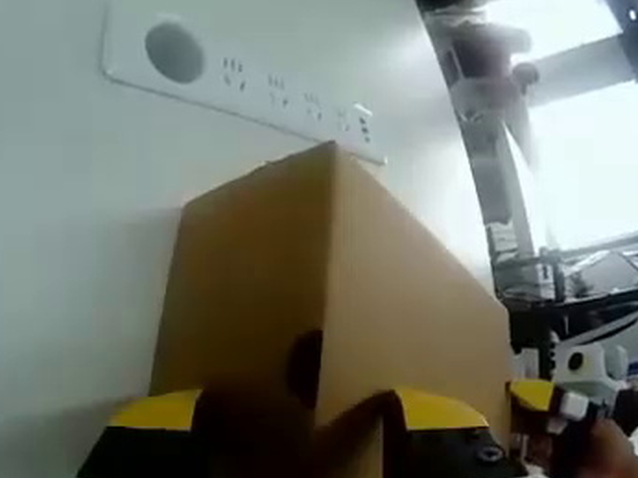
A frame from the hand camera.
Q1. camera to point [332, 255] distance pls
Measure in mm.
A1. It's about 117mm away.

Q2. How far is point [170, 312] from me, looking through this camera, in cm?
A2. Roughly 15.6cm from the viewpoint.

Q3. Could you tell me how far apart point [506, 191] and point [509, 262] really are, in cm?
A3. The distance is about 56.1cm.

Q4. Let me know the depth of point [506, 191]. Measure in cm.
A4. 209.7cm or so.

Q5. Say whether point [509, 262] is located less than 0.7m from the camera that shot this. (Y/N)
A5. N

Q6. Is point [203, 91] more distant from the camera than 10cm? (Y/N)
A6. Y

